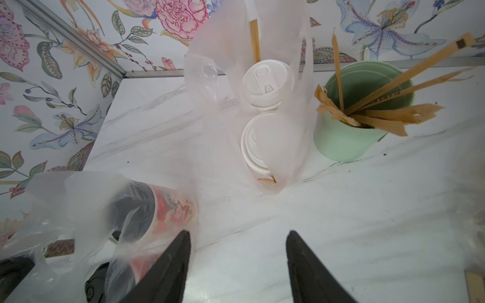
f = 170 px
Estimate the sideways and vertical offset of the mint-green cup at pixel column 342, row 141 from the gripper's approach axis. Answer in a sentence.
It's 6.5 in to the right and 1.1 in down.
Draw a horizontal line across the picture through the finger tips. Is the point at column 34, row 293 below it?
Yes.
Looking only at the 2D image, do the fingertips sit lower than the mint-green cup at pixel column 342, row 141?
Yes.
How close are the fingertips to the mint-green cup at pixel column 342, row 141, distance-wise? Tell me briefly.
Looks like 9.8 in.
